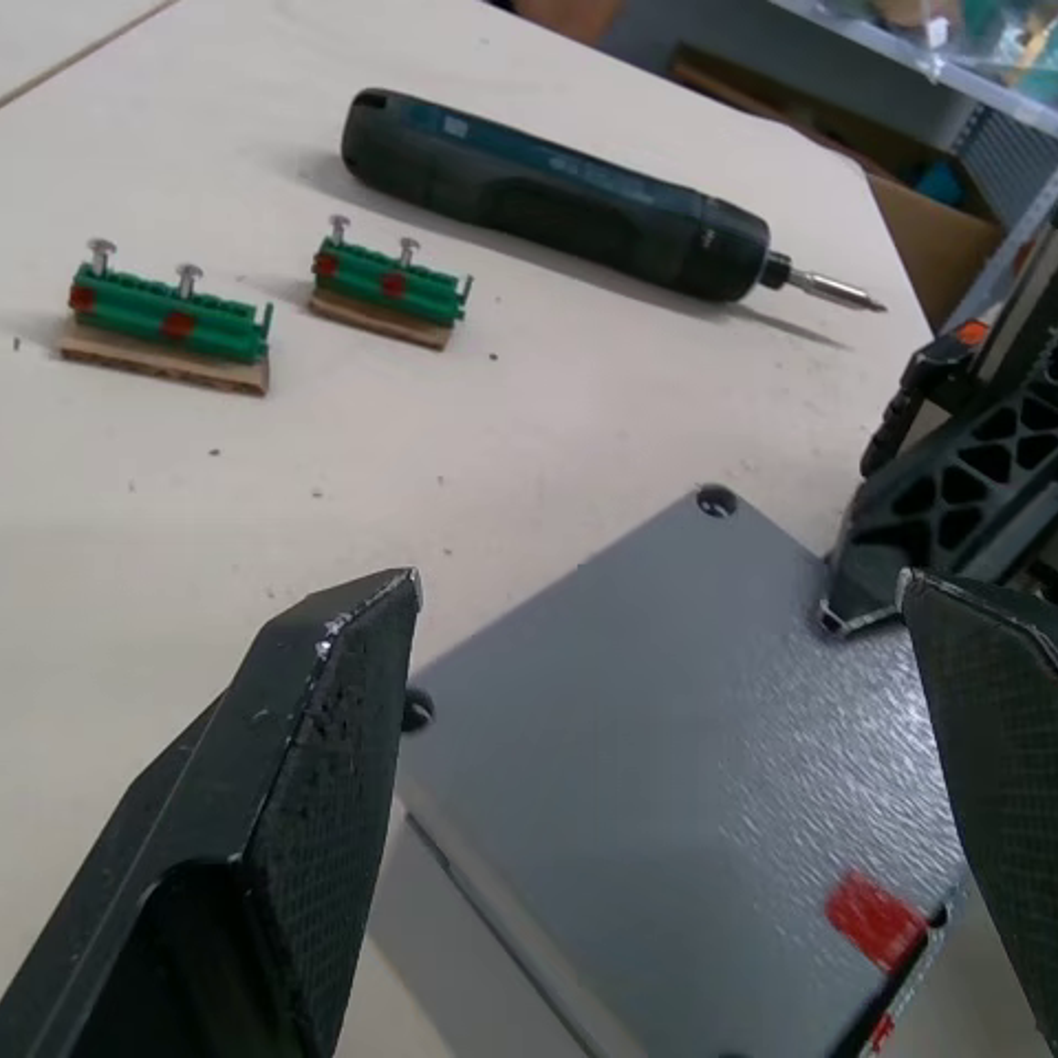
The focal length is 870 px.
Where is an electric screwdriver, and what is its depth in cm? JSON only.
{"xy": [558, 197], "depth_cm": 32.8}
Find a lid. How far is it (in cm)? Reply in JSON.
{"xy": [710, 730], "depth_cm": 12.5}
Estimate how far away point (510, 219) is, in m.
0.332
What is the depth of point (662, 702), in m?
0.126
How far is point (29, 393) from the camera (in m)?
0.209
